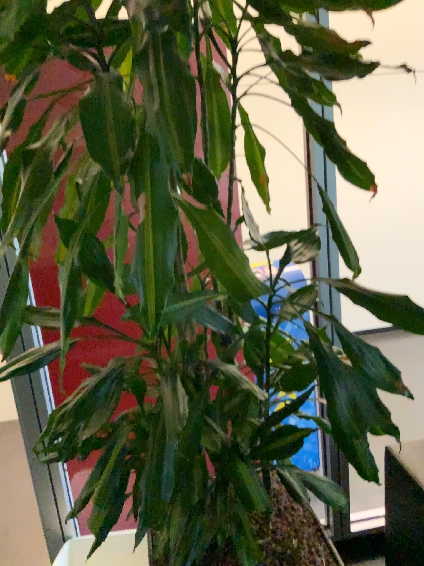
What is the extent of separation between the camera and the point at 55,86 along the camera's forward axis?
1.47 meters

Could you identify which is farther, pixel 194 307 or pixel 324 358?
pixel 194 307

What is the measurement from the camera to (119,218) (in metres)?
0.76

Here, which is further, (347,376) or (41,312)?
(41,312)

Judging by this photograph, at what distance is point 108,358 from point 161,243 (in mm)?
850

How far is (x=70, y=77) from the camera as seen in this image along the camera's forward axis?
1.53 m

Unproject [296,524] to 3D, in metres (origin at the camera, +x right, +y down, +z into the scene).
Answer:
(0.19, 0.54, 1.04)

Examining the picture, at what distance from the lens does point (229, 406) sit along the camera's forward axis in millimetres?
979

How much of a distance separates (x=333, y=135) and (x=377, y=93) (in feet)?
10.4

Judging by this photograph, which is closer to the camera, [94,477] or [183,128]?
[183,128]

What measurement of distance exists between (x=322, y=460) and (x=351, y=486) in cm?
39

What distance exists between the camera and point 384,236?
4027 millimetres

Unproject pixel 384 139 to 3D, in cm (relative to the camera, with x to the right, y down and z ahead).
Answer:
(143, -113, 389)

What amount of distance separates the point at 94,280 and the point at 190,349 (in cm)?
30

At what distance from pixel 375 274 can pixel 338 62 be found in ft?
12.2

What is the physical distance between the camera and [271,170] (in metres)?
3.85

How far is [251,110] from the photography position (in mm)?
3510

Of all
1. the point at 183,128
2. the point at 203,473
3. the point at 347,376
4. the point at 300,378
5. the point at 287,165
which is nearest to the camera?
the point at 183,128

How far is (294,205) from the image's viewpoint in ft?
13.0

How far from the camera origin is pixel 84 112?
1.91 feet

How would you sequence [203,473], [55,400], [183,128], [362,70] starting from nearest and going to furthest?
1. [183,128]
2. [362,70]
3. [203,473]
4. [55,400]

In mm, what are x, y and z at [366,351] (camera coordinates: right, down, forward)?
(271, 130, 825)

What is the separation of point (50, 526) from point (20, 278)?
5.31 ft
